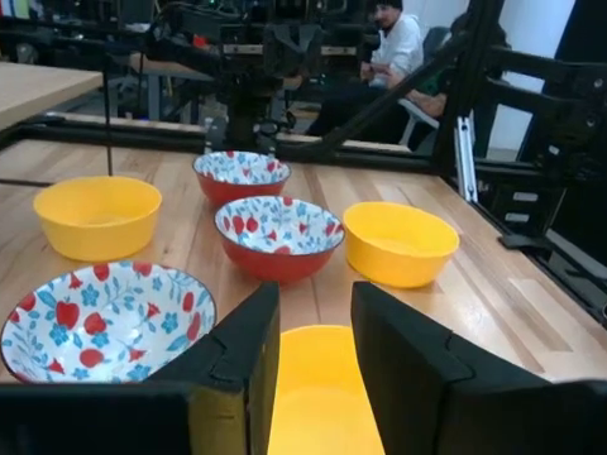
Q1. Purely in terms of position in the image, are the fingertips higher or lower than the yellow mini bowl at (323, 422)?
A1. Higher

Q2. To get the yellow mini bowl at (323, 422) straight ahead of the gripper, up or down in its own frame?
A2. down

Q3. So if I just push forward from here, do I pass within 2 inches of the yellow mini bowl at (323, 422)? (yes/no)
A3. No

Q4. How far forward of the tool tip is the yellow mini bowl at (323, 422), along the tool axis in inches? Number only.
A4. 4.1

